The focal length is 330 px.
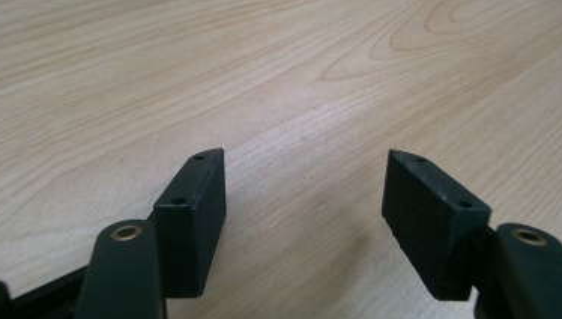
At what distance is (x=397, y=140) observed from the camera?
0.454 ft

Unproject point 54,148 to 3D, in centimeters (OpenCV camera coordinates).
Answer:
(-8.0, -0.4, 11.2)

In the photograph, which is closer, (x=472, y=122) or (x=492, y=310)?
(x=492, y=310)

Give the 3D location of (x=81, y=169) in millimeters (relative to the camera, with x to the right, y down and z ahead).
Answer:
(-69, 3, 110)

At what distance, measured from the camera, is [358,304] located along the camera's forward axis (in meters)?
0.11

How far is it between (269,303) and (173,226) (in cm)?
4.9

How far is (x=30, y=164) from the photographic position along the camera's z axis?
108 mm

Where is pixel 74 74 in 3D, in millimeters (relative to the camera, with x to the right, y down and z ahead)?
(-83, -34, 128)

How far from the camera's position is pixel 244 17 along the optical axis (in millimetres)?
159

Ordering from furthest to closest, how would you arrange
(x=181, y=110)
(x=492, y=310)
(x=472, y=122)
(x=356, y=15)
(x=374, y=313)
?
(x=356, y=15)
(x=472, y=122)
(x=181, y=110)
(x=374, y=313)
(x=492, y=310)

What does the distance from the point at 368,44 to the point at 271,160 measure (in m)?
0.09

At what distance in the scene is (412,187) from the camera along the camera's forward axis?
3.22 inches

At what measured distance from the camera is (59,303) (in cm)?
6.0

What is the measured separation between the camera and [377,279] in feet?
0.37

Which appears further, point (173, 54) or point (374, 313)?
point (173, 54)

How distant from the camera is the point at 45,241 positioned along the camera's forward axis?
3.85 inches

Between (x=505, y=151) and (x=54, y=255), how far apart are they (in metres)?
0.18

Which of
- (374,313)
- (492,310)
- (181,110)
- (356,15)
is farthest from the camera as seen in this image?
(356,15)

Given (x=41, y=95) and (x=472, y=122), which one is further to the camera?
(x=472, y=122)

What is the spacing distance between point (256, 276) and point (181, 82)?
0.08m

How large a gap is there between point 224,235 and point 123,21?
0.356 ft

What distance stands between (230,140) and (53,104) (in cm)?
6.8

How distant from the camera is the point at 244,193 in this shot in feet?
0.38
